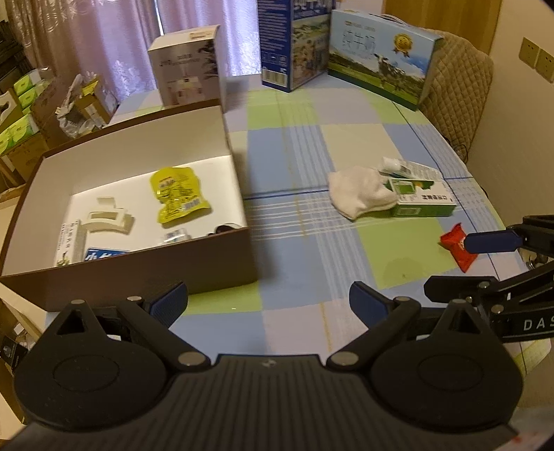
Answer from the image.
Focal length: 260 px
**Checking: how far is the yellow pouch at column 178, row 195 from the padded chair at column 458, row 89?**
~35.5 inches

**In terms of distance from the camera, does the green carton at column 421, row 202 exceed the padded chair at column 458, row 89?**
no

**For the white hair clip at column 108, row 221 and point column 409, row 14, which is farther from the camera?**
point column 409, row 14

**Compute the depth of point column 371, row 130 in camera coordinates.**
~18.6 inches

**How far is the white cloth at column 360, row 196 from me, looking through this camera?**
~13.5 inches

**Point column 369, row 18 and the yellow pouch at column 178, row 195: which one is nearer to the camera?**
the yellow pouch at column 178, row 195

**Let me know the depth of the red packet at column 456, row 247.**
~11.9 inches

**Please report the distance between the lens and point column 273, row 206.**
~14.5 inches

